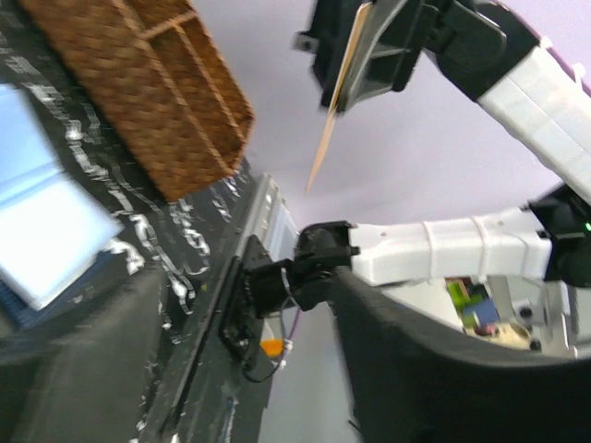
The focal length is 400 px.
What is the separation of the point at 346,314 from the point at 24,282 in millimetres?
199

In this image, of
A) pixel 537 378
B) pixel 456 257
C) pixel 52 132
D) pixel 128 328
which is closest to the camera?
pixel 537 378

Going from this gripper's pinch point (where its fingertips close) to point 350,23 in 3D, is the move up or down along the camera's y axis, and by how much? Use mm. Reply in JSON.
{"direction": "up", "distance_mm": 115}

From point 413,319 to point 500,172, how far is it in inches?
27.95

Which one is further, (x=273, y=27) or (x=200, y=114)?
(x=273, y=27)

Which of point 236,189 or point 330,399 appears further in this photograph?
point 330,399

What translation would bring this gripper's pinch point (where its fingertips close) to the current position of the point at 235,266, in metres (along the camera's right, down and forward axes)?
(-0.061, 0.039, 0.367)

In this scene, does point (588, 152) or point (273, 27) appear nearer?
point (588, 152)

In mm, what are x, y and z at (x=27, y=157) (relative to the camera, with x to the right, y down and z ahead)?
(-188, -45, 259)

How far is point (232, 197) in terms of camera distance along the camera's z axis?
578mm

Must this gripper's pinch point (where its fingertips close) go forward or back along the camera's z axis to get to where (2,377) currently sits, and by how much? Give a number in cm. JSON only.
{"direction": "back", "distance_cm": 9.9}

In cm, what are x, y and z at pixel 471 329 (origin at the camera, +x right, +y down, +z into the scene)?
(118.9, 73.5, 284.9)

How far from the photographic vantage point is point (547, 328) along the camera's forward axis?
0.822 metres

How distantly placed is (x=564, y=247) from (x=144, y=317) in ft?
1.422

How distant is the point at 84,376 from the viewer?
7.5cm

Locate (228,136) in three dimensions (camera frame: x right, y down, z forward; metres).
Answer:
(-0.080, -0.100, 0.465)

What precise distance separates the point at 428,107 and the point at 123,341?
2.165 ft

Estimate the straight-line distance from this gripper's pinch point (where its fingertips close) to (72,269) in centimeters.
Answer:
16.4

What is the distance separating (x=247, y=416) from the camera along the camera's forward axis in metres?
0.419

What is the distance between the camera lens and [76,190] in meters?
0.286

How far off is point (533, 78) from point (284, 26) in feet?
1.262

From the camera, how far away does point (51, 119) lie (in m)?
0.307

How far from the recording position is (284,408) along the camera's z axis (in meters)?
0.505

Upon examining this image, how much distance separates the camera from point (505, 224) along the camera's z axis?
447mm

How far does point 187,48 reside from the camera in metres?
0.413

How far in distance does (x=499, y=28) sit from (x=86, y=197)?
33.0 centimetres

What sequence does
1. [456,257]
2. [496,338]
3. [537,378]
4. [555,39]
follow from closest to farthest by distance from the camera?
[537,378] < [456,257] < [555,39] < [496,338]
